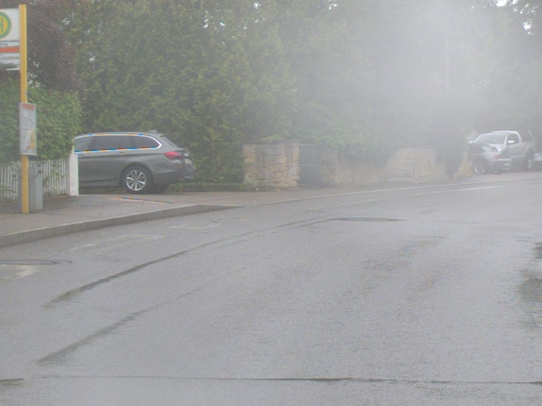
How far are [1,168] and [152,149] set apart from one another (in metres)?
10.1

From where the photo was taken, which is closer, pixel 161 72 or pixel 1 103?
pixel 1 103

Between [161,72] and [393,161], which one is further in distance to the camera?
[393,161]

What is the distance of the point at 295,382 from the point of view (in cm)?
1146

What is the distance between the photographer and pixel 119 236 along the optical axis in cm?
2523

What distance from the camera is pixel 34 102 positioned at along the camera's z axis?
32.9m

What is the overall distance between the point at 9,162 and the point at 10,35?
11.3 ft

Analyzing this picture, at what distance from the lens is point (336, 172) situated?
51025 millimetres

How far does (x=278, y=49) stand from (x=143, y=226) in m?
20.4

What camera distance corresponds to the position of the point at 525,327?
48.7 feet

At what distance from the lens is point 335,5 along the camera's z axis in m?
55.0

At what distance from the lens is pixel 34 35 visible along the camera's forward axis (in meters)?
29.5

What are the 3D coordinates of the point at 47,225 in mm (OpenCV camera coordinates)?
(-3071, 309, 24988)

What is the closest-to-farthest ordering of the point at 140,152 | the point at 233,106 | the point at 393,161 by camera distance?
the point at 140,152, the point at 233,106, the point at 393,161

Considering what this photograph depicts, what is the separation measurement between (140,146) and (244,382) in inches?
1214

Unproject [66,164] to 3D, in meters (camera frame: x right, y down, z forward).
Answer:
(-3.92, -0.73, 34.88)

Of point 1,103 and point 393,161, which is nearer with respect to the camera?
point 1,103

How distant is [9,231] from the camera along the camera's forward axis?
77.8ft

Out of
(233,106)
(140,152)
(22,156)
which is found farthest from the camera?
(233,106)

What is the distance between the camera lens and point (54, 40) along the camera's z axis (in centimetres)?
3424

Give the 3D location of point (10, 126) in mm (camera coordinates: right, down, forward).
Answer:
(-4566, -1341, 31868)

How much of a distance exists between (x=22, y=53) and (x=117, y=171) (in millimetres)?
12652

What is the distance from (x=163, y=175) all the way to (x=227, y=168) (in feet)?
19.4
